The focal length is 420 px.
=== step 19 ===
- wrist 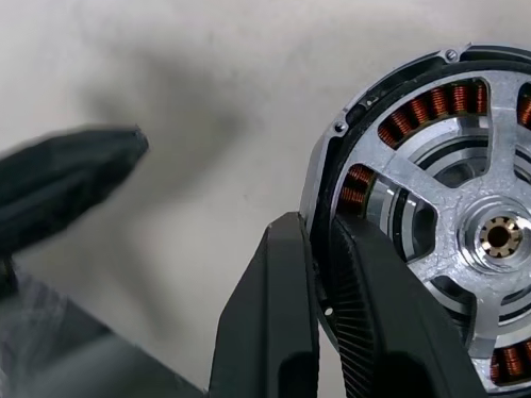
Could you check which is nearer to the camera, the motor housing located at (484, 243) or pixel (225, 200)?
The motor housing located at (484, 243) sits closer.
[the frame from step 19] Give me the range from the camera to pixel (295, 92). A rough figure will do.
Roughly 18 centimeters from the viewpoint.
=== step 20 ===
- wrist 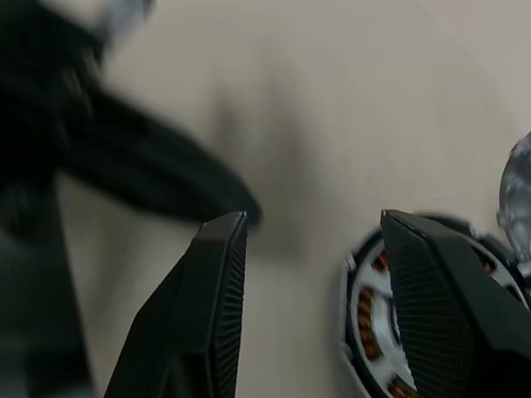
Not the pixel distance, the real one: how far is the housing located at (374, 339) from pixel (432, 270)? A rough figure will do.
Somewhere around 9 centimeters.
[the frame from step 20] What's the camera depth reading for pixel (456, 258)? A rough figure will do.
Roughly 7 centimeters from the viewpoint.
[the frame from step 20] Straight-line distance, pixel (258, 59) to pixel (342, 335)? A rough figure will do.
I'd say 17 centimeters.
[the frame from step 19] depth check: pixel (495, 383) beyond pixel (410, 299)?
yes
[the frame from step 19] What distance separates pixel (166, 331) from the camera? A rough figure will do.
19 centimeters.
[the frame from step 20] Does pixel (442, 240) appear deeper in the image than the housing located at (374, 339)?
no
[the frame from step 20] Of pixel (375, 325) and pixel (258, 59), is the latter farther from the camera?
yes
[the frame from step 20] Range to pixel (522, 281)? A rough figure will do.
It's roughly 16 centimeters from the lens.
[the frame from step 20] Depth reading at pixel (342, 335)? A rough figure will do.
Estimated at 16 centimeters.
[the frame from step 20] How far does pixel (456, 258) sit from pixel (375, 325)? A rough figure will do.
10 centimeters or so.
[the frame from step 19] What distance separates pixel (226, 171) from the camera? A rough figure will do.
The depth is 19 centimeters.
